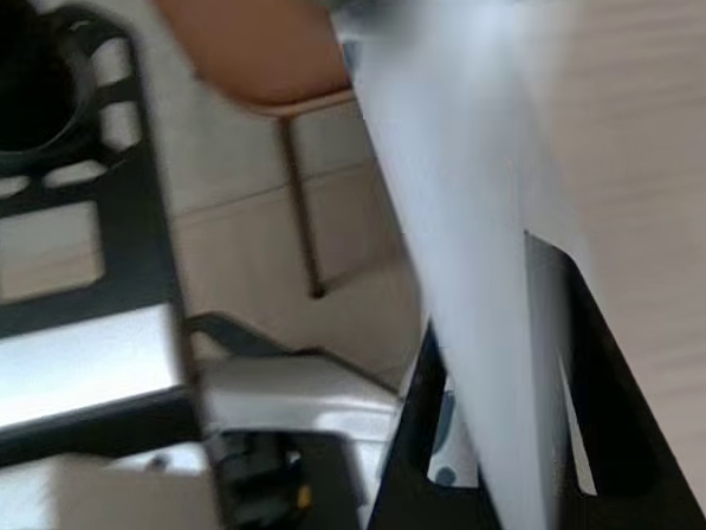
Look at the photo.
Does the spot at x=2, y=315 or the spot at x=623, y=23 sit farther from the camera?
The spot at x=2, y=315, by depth.
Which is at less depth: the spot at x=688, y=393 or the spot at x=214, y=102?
That would be the spot at x=688, y=393.
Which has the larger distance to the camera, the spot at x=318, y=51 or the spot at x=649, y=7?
I'd go with the spot at x=318, y=51.
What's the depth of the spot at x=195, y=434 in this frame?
About 466 mm from the camera.
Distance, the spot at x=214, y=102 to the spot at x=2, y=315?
Close to 874 mm.
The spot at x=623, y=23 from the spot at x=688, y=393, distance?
Approximately 166 mm.
